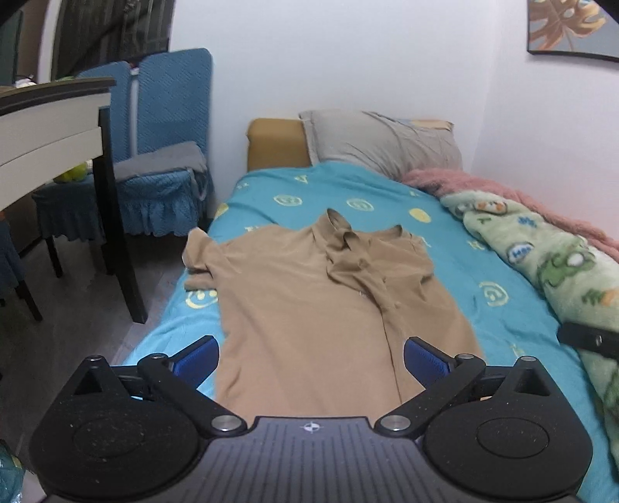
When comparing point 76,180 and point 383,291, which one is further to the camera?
point 76,180

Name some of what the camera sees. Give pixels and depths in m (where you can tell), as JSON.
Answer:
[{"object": "tan collared shirt", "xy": [310, 301], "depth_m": 0.393}, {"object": "teal bed sheet", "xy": [484, 271], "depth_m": 0.587}, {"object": "green printed blanket", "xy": [549, 263], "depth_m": 0.490}, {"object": "grey pillow", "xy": [379, 142], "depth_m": 0.994}, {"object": "table", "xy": [49, 127]}]

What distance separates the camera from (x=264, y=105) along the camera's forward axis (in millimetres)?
1084

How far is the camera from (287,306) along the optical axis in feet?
1.263

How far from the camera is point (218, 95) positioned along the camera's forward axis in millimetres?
1047

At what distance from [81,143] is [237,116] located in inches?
31.44

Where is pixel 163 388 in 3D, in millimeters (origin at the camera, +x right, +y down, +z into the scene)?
(-44, 35, 71)

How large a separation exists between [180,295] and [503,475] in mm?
460

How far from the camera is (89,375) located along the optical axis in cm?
6.9

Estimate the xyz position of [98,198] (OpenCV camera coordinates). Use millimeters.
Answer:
(-557, -182, 580)

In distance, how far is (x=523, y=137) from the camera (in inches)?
34.37

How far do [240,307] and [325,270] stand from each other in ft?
0.510

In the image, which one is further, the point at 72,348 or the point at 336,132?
the point at 336,132

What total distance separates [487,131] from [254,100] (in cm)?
111.4

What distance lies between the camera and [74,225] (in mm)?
824

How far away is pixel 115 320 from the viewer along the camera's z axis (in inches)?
32.54

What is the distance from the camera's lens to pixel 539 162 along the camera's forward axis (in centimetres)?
80.4

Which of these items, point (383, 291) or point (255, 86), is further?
point (255, 86)
